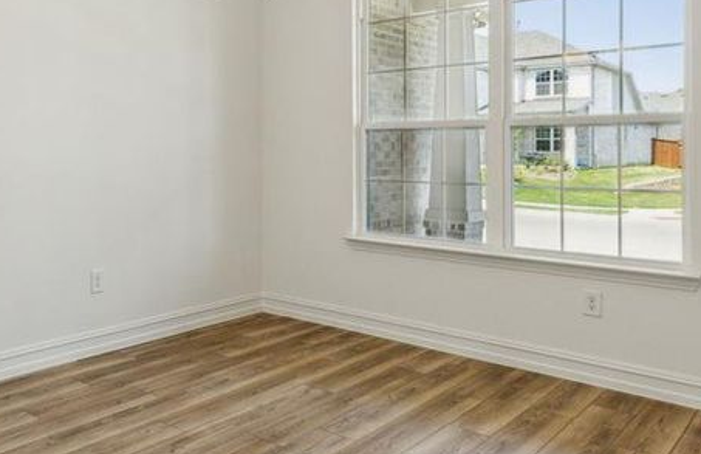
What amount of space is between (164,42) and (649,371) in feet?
10.3

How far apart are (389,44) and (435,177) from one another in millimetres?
907

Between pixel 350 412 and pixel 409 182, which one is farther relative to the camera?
pixel 409 182

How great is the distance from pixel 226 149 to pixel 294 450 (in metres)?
2.34

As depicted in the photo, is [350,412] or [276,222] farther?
[276,222]

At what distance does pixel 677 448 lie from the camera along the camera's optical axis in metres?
3.03

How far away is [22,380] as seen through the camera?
3156 millimetres

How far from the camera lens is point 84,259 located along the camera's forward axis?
351 cm

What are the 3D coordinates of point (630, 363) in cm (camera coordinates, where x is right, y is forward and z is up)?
(130, 365, -63)

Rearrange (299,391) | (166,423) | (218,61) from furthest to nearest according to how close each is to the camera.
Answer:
(218,61) → (299,391) → (166,423)

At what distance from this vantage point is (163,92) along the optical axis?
392cm

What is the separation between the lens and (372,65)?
171 inches

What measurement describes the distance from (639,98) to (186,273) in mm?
2717

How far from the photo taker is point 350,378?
355cm

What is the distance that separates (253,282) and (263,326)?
42cm

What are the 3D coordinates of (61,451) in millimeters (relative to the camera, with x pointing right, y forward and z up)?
(-1128, 2463, -877)

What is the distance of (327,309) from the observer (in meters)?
4.57

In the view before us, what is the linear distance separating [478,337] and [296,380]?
1.15 m

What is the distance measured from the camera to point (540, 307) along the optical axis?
12.7 feet

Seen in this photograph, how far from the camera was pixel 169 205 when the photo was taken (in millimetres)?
4035

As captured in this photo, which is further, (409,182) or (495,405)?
(409,182)

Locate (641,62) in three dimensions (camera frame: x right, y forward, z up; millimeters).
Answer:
(1390, 3569, 833)

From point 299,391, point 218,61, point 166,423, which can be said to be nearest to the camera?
point 166,423
